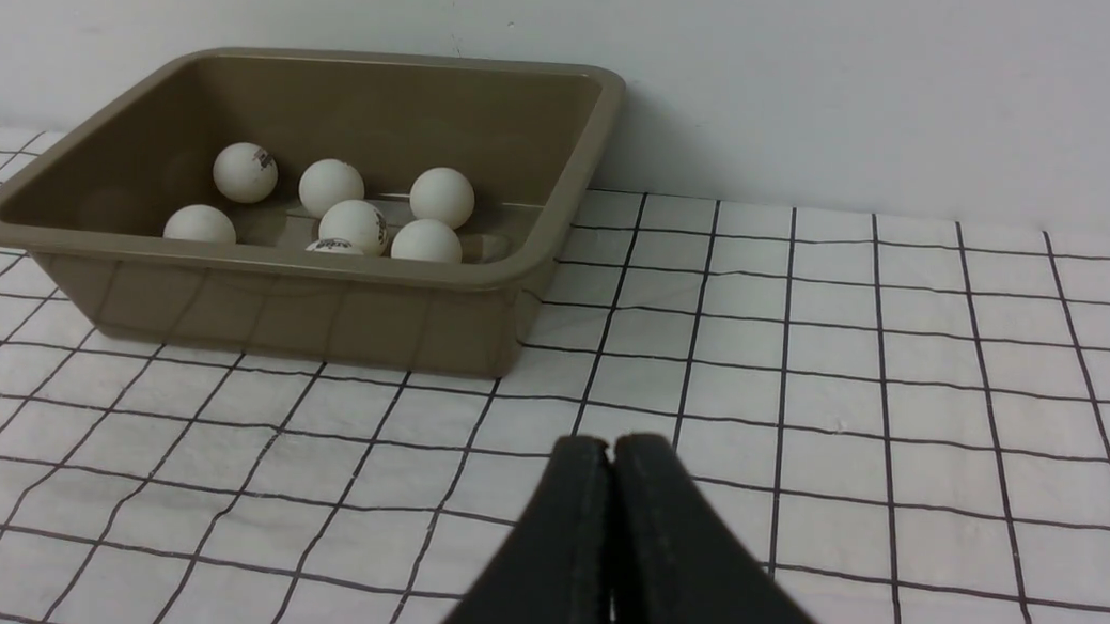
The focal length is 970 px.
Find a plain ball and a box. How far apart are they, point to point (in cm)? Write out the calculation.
Plain ball: pixel (243, 168), depth: about 62.6 cm
Box: pixel (404, 114), depth: about 62.2 cm
Offset across the image: about 11.0 cm
Depth offset = 62.6 - 62.2 = 0.4 cm
Total distance = sqrt(offset across the image^2 + depth offset^2) = sqrt(11.0^2 + 0.4^2) = 11.0 cm
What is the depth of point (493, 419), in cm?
47.8
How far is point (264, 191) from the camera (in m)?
0.641
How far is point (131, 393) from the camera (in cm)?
50.8
